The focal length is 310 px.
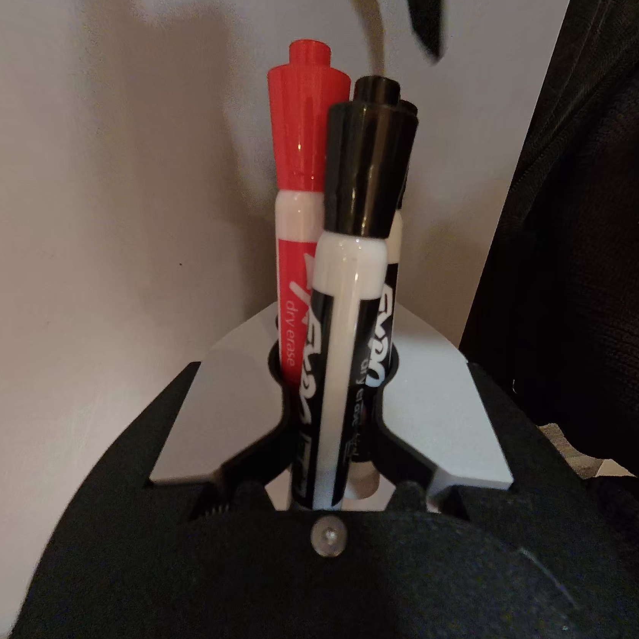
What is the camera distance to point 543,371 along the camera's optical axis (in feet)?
0.856

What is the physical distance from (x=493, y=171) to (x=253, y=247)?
137mm

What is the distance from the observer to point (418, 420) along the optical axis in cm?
7.3

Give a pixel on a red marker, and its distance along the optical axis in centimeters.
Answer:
(305, 150), 6.9 centimeters

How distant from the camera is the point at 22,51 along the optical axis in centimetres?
10.1

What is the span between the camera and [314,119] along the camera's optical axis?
0.218 ft

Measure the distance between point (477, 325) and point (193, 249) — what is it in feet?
0.875

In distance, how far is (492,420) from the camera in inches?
2.84

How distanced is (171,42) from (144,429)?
12.7 centimetres

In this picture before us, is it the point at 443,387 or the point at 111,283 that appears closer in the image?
the point at 443,387

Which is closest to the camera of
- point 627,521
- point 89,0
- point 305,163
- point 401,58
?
point 305,163

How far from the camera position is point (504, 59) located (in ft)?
0.483

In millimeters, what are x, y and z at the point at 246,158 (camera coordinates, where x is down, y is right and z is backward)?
(-66, -29, -129)

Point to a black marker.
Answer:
[365, 182]

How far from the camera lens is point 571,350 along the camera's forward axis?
22.1 centimetres

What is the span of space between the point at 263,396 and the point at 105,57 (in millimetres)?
123

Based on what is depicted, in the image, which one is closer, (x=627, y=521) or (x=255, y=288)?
(x=255, y=288)

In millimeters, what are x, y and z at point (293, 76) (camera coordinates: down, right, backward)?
(-49, -5, -64)

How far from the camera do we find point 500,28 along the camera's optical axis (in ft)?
0.466
